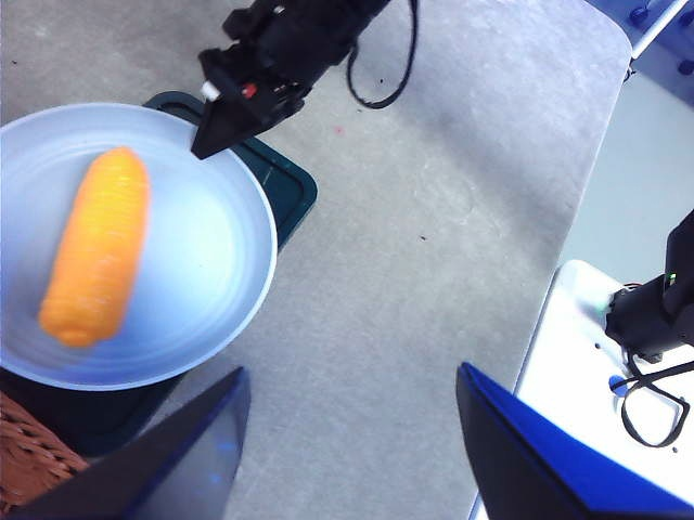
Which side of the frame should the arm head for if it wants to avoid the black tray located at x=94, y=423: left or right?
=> right
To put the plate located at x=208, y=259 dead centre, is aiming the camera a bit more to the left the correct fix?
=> yes
